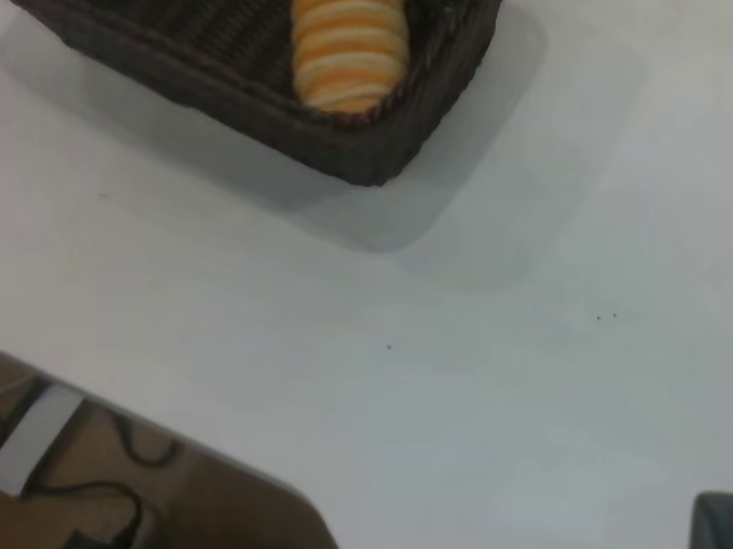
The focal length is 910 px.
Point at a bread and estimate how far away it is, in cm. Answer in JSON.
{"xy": [350, 27], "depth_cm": 49.1}
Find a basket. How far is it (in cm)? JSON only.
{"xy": [197, 33], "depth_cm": 55.8}
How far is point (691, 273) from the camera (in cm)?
48.4
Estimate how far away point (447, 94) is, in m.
0.493
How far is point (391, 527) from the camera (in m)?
0.427
